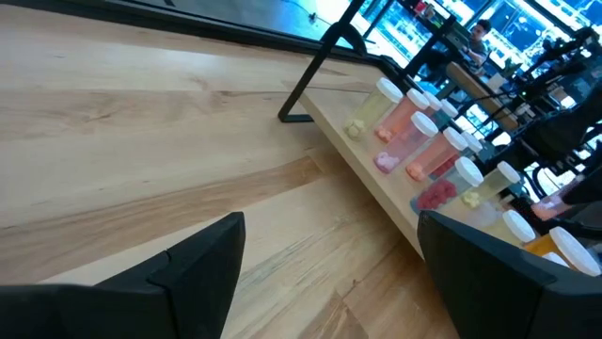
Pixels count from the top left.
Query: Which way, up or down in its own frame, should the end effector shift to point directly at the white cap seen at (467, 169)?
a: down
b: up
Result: a: down
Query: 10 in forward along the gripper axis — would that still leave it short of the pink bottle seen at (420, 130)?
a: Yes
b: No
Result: b: No
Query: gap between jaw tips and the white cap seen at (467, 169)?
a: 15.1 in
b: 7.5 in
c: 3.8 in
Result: b: 7.5 in
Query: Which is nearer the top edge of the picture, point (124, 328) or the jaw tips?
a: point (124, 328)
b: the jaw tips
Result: b: the jaw tips
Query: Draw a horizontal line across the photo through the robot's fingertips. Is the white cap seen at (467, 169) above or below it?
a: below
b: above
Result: b: above
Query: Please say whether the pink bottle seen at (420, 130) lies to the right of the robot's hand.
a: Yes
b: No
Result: a: Yes
